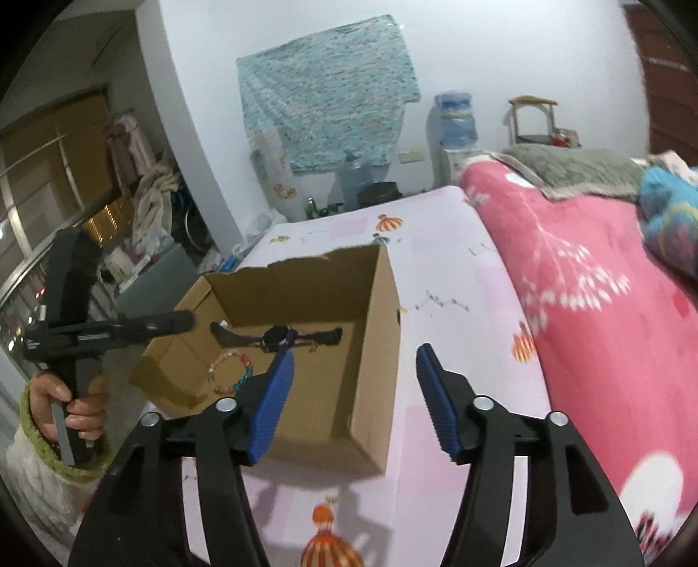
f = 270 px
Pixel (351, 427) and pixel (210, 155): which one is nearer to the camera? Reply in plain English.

Pixel (351, 427) is the nearer one.

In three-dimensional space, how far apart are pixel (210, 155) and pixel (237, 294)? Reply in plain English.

Around 158.1 cm.

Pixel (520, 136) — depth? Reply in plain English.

Roughly 146.4 cm from the viewpoint.

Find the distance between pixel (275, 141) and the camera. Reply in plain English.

About 172.0 cm.

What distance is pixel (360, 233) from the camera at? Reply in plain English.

Somewhere near 58.8 cm.

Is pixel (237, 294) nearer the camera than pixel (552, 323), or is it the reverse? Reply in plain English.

pixel (552, 323)

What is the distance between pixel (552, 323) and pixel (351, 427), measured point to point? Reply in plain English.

I get 24.6 cm.

